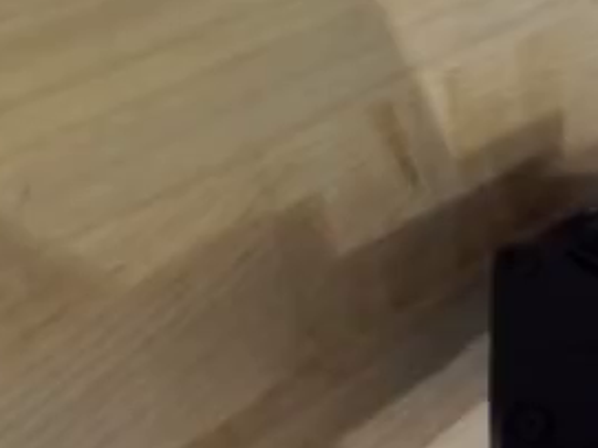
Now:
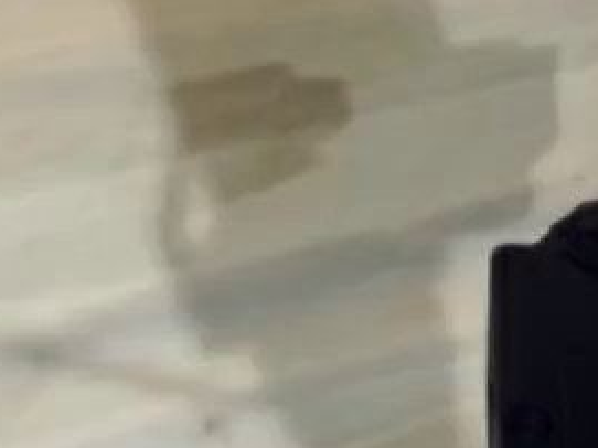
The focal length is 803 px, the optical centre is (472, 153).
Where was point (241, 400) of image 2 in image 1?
out of view
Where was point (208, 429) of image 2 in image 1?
out of view
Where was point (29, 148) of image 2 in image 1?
out of view
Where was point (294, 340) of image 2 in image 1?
out of view
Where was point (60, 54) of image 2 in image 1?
out of view
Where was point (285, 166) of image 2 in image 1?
out of view
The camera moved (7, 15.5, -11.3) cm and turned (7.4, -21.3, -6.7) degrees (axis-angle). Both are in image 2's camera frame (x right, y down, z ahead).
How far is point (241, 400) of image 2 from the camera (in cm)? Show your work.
In image 1: out of view, so can't triangulate
Depth ~ 30.9 cm
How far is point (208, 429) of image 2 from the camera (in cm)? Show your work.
In image 1: out of view, so can't triangulate
Depth ~ 30.8 cm
